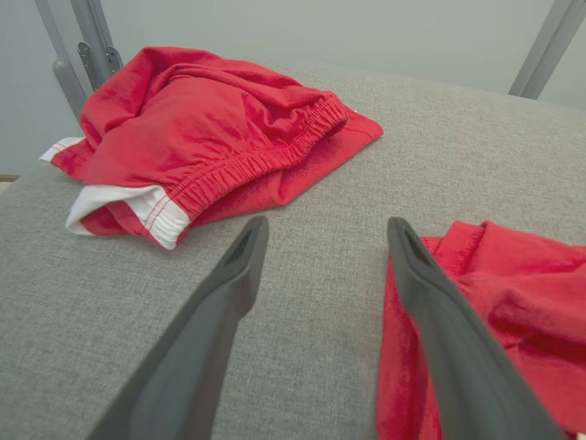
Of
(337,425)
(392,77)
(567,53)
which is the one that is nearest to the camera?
(337,425)

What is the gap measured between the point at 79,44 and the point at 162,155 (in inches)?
29.72

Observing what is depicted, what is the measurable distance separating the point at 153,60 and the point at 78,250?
0.500 feet

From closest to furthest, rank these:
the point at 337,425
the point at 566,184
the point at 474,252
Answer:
the point at 337,425 < the point at 474,252 < the point at 566,184

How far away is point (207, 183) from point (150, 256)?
0.056 metres

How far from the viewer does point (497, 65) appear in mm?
586

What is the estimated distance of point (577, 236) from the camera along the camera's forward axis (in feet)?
0.595

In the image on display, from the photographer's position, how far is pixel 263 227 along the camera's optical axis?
9.8cm

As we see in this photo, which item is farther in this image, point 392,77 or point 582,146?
point 392,77

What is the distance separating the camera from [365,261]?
171 mm

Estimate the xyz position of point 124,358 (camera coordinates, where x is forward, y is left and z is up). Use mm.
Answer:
(143, 78, -64)

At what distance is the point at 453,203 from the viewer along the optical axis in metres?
0.200

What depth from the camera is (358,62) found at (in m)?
0.637

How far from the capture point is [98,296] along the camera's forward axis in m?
0.161

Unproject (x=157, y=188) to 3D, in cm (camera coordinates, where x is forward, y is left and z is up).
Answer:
(15.5, 6.8, 1.6)

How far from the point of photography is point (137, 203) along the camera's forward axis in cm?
16.0

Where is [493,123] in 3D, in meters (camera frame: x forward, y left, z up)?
(0.281, -0.204, 0.098)

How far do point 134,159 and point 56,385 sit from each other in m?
0.114

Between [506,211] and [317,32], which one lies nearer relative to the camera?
[506,211]

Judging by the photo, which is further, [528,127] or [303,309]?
[528,127]

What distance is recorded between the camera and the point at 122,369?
14.1 cm

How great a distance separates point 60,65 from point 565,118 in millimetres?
896

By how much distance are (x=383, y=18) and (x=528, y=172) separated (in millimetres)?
508
